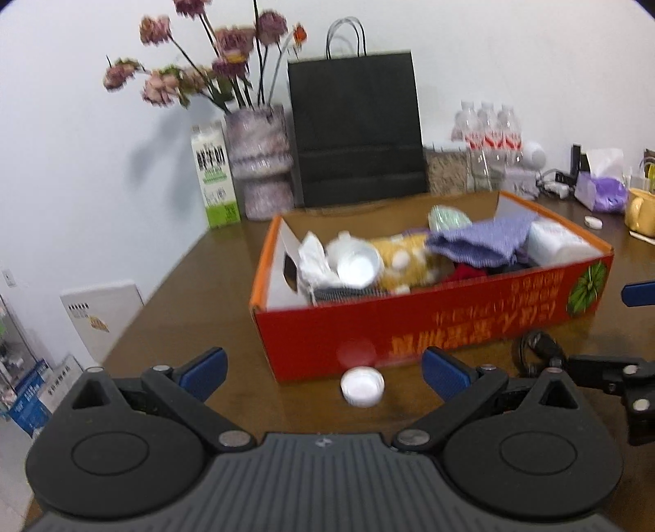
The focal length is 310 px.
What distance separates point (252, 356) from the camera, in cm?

26.0 cm

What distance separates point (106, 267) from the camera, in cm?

80.7 cm

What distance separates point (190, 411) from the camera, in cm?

6.8 cm

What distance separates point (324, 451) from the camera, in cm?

5.5 cm

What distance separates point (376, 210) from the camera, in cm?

39.6 cm

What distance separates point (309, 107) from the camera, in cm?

53.9 cm

